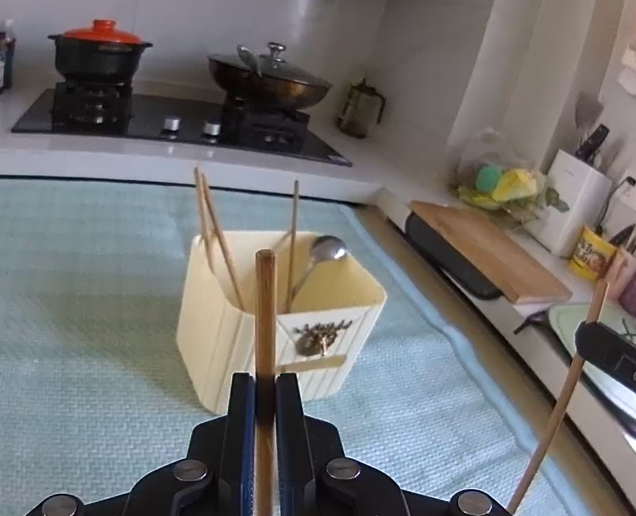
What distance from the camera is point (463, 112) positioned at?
1013 mm

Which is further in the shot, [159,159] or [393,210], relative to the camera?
[393,210]

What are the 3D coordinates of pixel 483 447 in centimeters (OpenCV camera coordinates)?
(19.5, 21.1, 42.5)

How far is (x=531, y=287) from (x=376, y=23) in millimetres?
1055

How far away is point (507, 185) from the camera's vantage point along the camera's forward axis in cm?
94.0

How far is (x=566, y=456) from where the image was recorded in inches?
17.69

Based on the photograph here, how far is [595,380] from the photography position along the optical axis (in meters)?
0.476

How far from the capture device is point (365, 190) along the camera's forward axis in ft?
2.990

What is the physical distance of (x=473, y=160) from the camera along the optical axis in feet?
3.384

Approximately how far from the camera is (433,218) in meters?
0.792

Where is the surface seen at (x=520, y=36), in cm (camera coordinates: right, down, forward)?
(56.7, -59.9, 94.5)

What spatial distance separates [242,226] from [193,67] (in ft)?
2.430

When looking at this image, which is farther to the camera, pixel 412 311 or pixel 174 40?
pixel 174 40

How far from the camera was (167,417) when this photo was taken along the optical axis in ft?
1.114

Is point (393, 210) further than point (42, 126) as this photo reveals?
Yes

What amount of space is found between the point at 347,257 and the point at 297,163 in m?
0.493

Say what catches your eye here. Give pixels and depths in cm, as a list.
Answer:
- metal spoon [323,253]: 43.3 cm
- cutting board [491,250]: 74.2 cm
- teal mat [24,318]: 36.4 cm
- wok [268,81]: 87.4 cm
- upright wooden chopstick [264,305]: 13.8 cm
- red-lidded pot [99,51]: 72.8 cm

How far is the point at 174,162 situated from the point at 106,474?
561 mm
